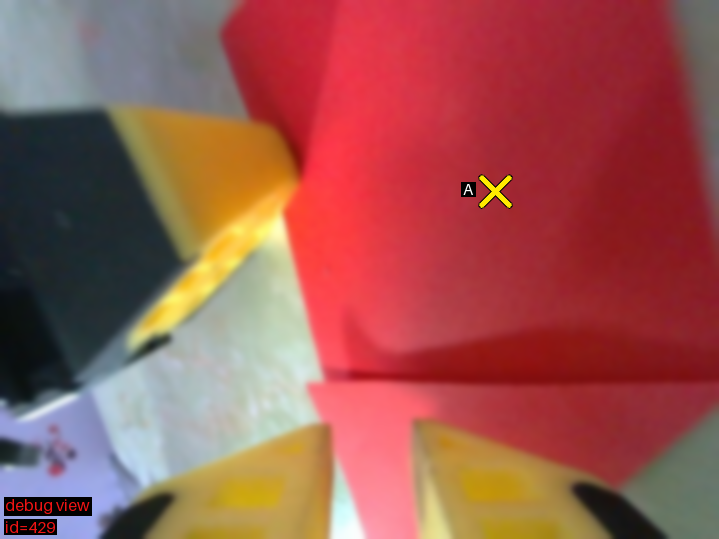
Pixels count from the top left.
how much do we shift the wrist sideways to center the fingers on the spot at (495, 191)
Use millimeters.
right 22
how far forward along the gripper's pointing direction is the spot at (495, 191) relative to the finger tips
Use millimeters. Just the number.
9
